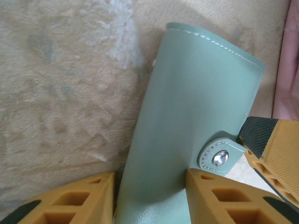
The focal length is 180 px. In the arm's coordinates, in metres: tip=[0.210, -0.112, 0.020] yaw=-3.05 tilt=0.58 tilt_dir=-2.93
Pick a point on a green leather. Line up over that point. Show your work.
Green leather: at (187, 107)
Going straight down, the gripper lands at: (149, 177)
Offset right in the picture ≈ 0.012 m
Offset up in the picture ≈ 0.040 m
Picture right, in the arm's axes = (cos(yaw), sin(yaw)) = (cos(-3.05), sin(-3.05)) = (-0.996, -0.091)
Picture up, in the arm's axes = (-sin(yaw), cos(yaw)) = (0.091, -0.996)
Move = offset right × picture right + offset up × picture up = 0.012 × (-0.996, -0.091) + 0.040 × (0.091, -0.996) = (-0.008, -0.041) m
New position = tip + move = (0.210, -0.112) + (-0.008, -0.041) = (0.202, -0.153) m
Distance to move = √((-0.008)² + (-0.041)²) = 0.042 m
Lined up already (within 0.02 m)? 0.042 ≥ 0.02, so no
